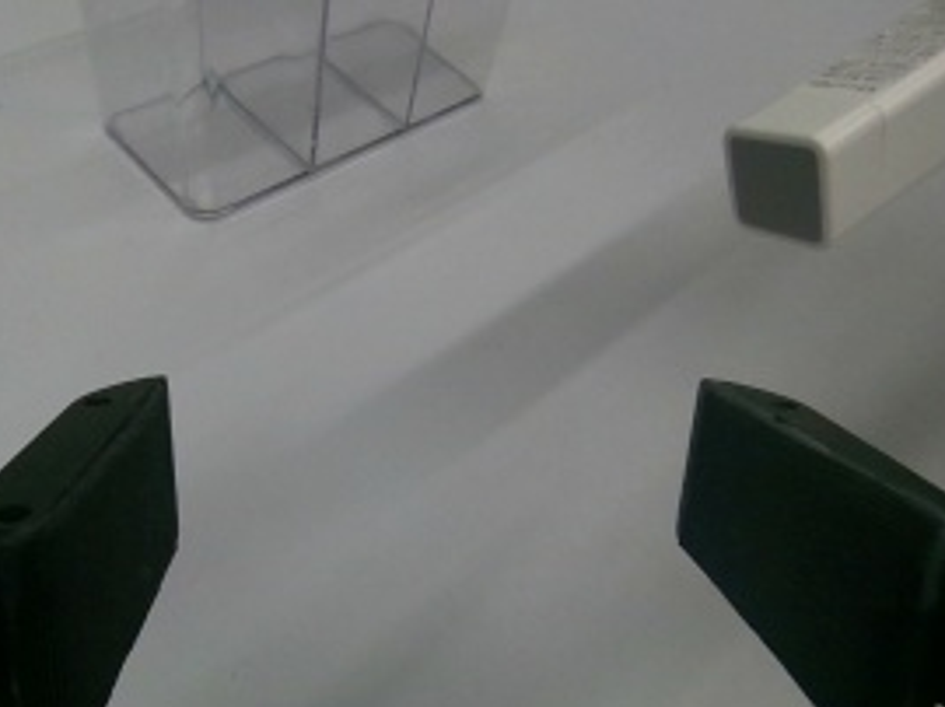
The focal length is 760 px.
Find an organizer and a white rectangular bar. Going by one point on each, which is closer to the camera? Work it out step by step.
Organizer: pixel (253, 89), depth ≈ 20.5 cm
White rectangular bar: pixel (880, 120), depth ≈ 11.1 cm
Comparison: 11.1 < 20.5
Closer: white rectangular bar
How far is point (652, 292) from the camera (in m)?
0.24
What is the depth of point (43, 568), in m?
0.06
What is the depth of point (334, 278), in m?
0.22
